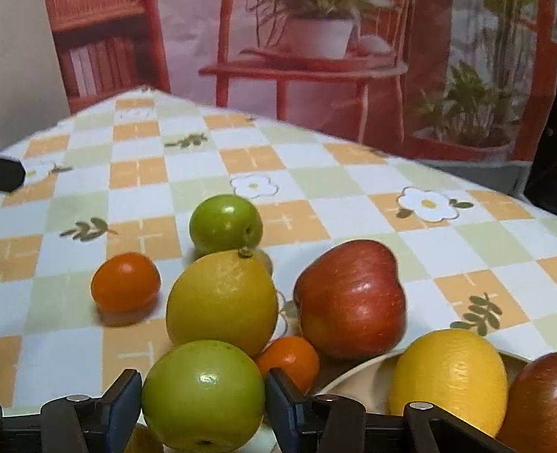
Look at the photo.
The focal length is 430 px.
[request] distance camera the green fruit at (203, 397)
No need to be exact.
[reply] 12 cm
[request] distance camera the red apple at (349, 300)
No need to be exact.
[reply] 20 cm
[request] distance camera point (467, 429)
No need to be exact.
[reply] 8 cm
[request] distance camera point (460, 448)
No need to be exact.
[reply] 7 cm
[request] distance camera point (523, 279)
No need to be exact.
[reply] 29 cm
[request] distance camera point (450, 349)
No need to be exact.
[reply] 17 cm
